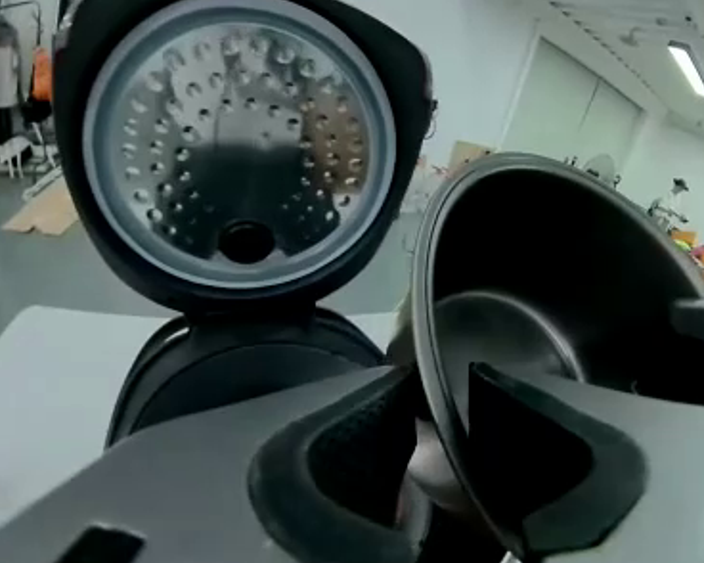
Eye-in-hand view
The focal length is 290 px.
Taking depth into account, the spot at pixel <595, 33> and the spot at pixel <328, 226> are 437 cm apart.
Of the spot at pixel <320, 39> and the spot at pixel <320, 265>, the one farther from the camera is the spot at pixel <320, 265>.
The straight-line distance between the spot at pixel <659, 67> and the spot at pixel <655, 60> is 28 cm.
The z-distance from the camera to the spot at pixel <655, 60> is 153 cm.
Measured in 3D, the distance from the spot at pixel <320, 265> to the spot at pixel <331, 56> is 18 cm.
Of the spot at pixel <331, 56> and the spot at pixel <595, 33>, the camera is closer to the spot at pixel <331, 56>.
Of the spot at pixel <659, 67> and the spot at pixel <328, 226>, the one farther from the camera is the spot at pixel <659, 67>.
